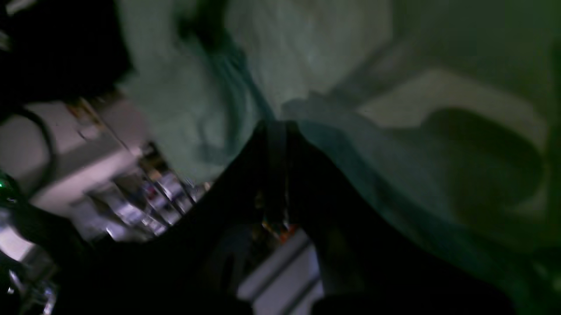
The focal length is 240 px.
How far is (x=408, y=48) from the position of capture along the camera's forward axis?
7.8cm

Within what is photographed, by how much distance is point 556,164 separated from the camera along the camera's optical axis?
65 mm

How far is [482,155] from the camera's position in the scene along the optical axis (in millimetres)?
79

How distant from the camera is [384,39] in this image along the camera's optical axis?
8.3cm

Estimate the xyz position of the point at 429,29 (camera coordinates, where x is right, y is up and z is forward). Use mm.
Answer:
(44, 38, 71)

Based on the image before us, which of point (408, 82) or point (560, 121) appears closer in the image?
point (560, 121)

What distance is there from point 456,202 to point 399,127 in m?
0.036

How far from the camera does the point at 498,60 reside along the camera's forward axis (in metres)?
0.063

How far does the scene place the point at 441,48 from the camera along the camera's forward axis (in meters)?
0.071

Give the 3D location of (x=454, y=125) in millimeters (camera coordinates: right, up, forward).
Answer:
(59, 11, 81)

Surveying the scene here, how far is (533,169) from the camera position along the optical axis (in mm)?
70

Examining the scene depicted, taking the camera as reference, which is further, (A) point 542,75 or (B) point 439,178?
(B) point 439,178

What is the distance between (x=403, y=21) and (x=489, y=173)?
58mm

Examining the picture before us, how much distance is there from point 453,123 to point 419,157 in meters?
0.019

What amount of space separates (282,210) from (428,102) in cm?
6.6

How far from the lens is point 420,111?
87 millimetres

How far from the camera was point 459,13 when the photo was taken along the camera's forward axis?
63 millimetres

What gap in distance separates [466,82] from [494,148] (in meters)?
0.024

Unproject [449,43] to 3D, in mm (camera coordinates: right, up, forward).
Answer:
(49, 33, 69)
